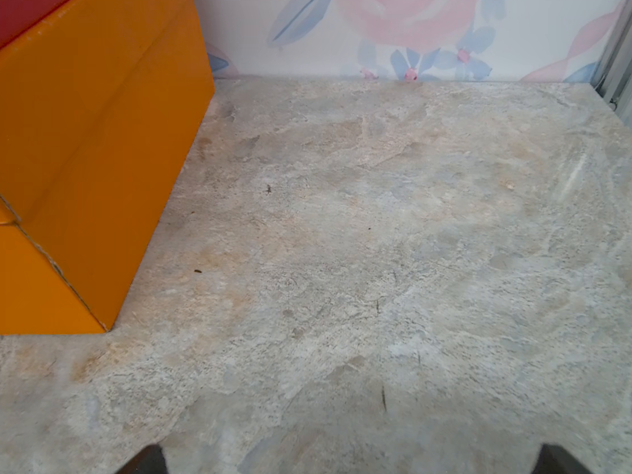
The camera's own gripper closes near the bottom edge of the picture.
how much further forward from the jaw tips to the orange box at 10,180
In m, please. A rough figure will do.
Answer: Looks like 0.07 meters.
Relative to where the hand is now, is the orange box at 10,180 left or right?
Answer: Hmm, left.
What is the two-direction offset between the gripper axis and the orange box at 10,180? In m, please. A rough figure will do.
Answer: Go 0.13 meters to the left and 0.05 meters up.
